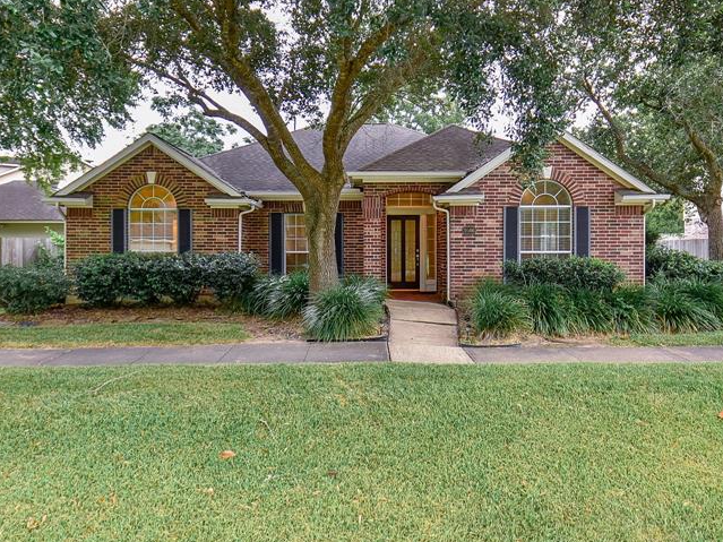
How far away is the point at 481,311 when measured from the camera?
27.3 feet

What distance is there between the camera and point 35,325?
9.32 metres

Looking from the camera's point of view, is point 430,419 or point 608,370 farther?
point 608,370

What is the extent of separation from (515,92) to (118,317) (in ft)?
29.5

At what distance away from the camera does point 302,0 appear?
8.20 m

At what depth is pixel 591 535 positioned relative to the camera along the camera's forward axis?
3746 millimetres

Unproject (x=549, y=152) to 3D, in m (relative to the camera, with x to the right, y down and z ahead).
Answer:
(4.02, -2.57, 10.28)

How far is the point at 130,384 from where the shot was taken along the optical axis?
5.76 meters

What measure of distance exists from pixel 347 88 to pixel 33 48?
4.82 m

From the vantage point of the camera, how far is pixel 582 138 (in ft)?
50.2

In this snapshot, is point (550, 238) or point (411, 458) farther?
point (550, 238)

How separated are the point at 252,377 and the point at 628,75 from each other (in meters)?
11.7

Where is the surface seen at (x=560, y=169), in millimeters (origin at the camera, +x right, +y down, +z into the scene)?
(4705, -2439, 11366)

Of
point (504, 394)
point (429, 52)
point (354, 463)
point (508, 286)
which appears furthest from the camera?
point (508, 286)

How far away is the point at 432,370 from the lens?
6.18 meters

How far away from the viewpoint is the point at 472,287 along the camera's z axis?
37.3 feet

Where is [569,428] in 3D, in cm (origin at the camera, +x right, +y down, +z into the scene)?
(207, 154, 496)

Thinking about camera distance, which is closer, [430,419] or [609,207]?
[430,419]

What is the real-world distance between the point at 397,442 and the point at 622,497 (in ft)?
6.23

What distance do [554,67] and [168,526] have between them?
879 centimetres

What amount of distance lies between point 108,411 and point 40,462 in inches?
31.0

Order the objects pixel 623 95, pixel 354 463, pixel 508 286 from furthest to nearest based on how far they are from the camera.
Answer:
pixel 623 95, pixel 508 286, pixel 354 463

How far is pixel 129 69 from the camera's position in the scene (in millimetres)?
8365
